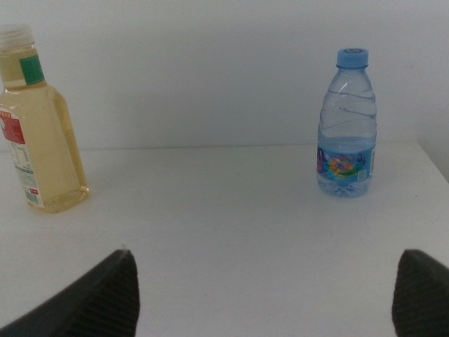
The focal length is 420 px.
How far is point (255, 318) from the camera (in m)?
0.340
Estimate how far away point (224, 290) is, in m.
0.371
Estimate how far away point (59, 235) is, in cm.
45.9
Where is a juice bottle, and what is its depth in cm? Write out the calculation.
Position in the image: (36, 125)
Opposite edges: (5, 26), (63, 209)
Span in pixels = sqrt((63 - 5)**2 + (209 - 26)**2) = 192 px
True span ~ 20.7 cm
Distance from the camera = focal length * true span / span in pixels = 420 * 20.7 / 192 = 45.3 cm
